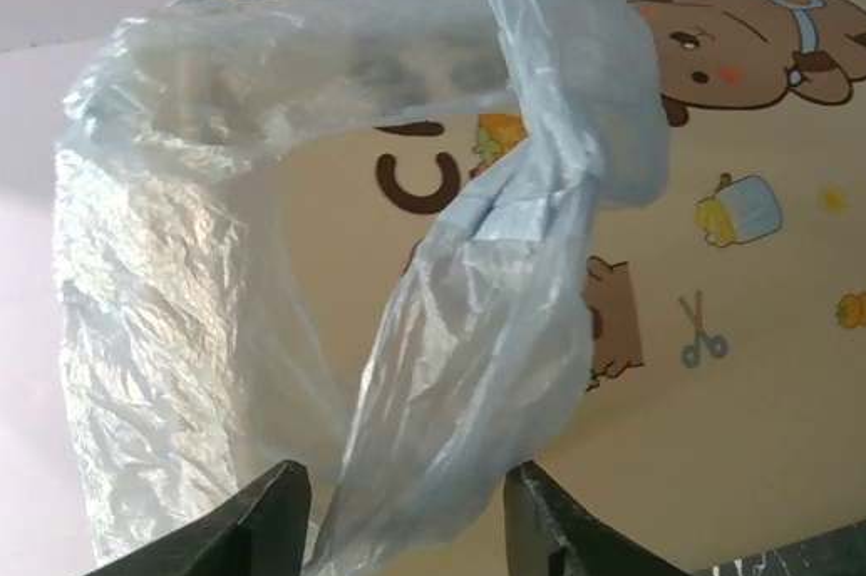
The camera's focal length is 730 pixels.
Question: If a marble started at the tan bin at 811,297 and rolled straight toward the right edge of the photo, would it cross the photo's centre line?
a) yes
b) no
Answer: b

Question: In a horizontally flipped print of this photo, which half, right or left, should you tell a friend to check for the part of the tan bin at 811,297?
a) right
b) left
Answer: b

